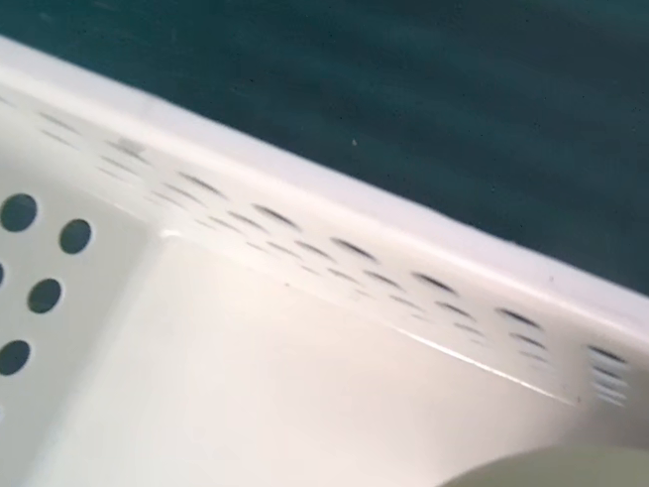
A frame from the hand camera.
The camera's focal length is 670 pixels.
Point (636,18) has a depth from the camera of 7.1 inches.
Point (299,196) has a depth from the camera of 4.0 inches.
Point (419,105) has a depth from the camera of 7.8 inches.
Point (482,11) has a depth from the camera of 7.8 inches.
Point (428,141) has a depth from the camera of 7.6 inches.
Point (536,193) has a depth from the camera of 6.9 inches.
